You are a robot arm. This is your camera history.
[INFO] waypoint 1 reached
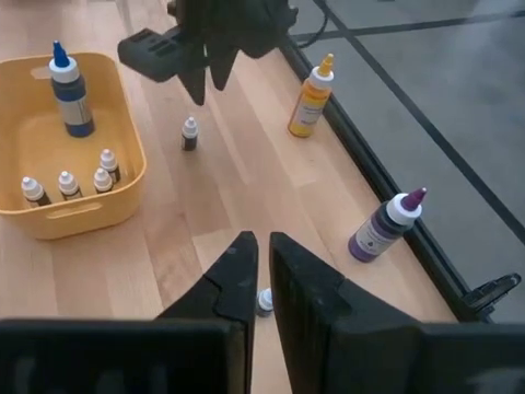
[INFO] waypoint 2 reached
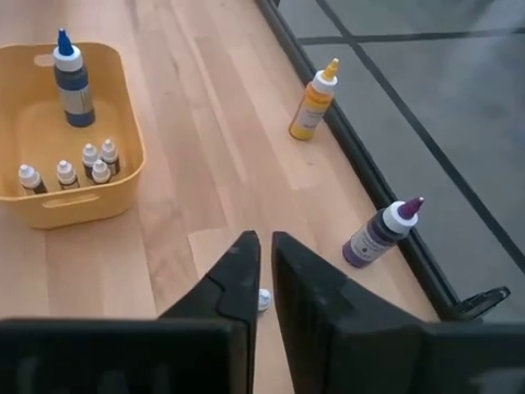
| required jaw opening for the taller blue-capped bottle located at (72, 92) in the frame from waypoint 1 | 34 mm. |
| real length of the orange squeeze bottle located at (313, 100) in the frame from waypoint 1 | 116 mm. |
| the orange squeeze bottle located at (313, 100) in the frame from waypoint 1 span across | 35 mm. |
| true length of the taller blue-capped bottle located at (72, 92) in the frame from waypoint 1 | 113 mm. |
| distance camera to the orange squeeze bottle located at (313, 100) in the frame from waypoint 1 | 441 mm. |
